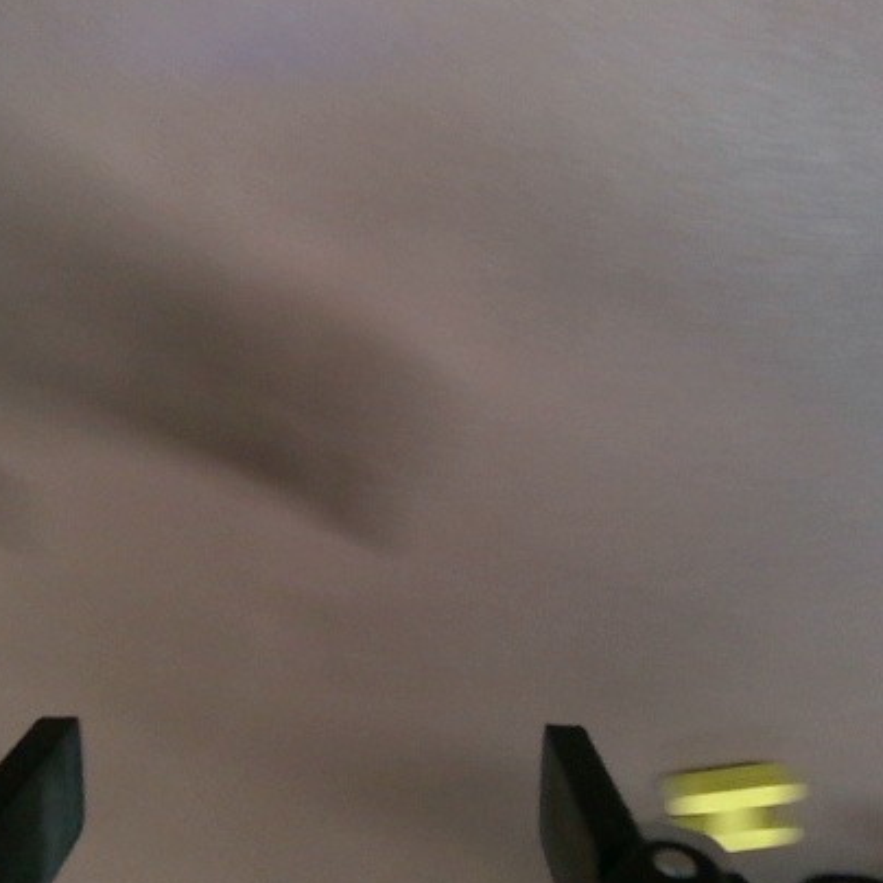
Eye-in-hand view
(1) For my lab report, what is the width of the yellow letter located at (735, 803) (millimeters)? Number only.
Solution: 41
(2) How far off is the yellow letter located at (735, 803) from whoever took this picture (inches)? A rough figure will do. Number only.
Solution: 10
